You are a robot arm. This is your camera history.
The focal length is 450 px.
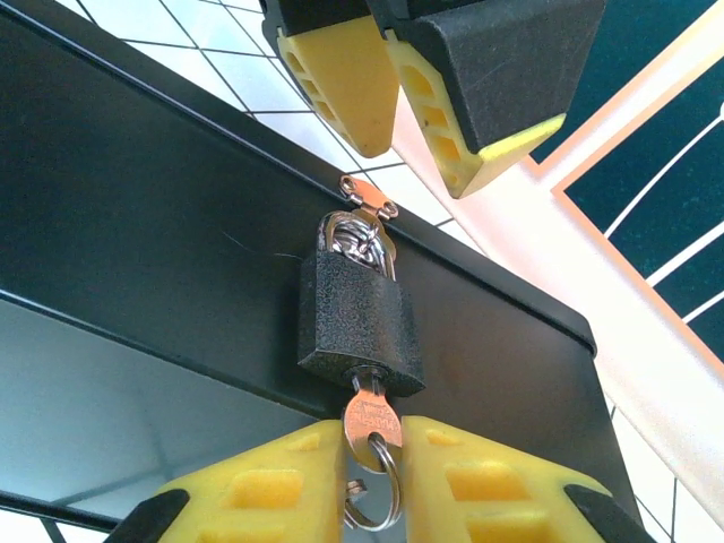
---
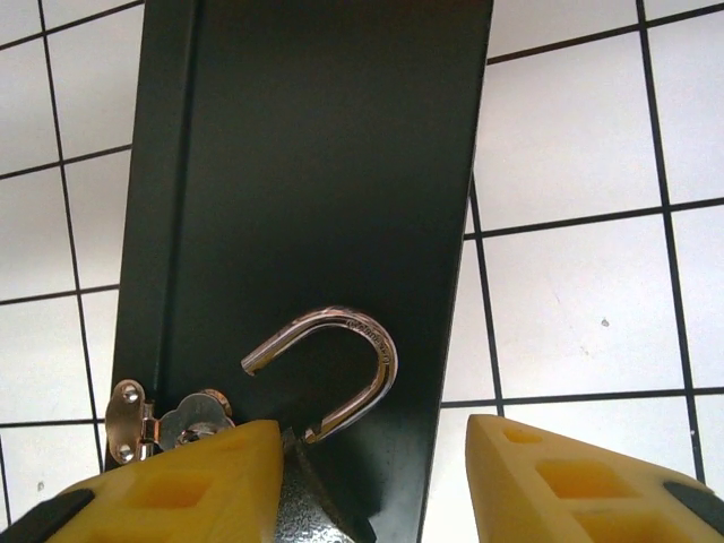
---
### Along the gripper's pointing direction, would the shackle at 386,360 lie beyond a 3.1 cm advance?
No

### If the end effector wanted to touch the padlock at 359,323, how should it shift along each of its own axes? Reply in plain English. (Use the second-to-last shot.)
About 0.2 cm to the left, 1.6 cm up and 2.1 cm forward.

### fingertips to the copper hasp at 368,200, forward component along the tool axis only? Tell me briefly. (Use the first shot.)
Approximately 8.1 cm.

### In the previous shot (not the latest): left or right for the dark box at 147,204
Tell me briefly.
It's left for the dark box at 147,204.

